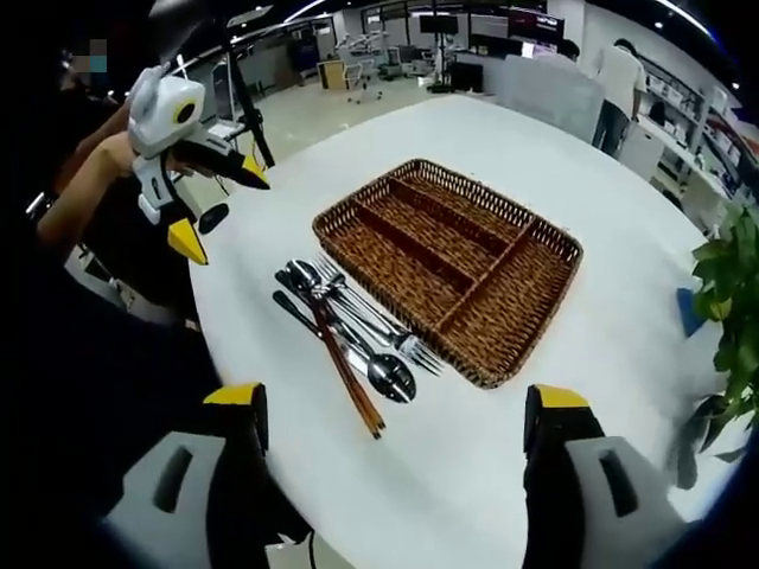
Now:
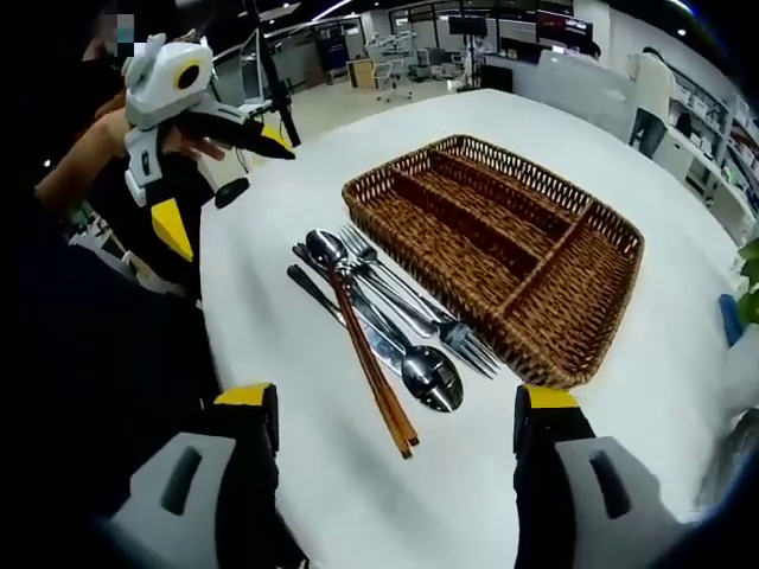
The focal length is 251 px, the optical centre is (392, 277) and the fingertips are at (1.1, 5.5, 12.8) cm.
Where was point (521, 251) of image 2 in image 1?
[459, 274]
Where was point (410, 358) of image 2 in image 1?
[375, 363]
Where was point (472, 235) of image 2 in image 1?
[422, 259]
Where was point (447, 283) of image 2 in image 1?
[398, 305]
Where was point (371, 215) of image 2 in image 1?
[337, 247]
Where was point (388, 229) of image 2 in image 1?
[350, 260]
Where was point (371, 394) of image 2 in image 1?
[346, 391]
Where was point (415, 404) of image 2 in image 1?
[381, 398]
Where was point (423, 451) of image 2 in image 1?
[389, 432]
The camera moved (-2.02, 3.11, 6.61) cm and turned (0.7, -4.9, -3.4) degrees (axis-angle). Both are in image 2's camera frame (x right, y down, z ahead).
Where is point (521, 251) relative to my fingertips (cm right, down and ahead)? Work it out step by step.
Match in image 1: (459, 274)
Lens distortion: too large to triangulate
Depth ≈ 22.7 cm
Right of the camera ≈ 12.8 cm
Down from the camera ≈ -2.6 cm
Offset = (right, down, depth) − fingertips = (12.8, -2.6, 22.7) − (1.1, 5.5, 12.8) = (11.7, -8.1, 9.9) cm
Would the fingertips close on that exact spot? no
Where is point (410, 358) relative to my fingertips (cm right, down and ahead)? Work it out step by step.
Match in image 1: (375, 363)
Lens distortion: too large to triangulate
Depth ≈ 21.4 cm
Right of the camera ≈ 1.6 cm
Down from the camera ≈ 7.2 cm
Offset = (right, down, depth) − fingertips = (1.6, 7.2, 21.4) − (1.1, 5.5, 12.8) = (0.5, 1.7, 8.6) cm
Would the fingertips close on that exact spot? no
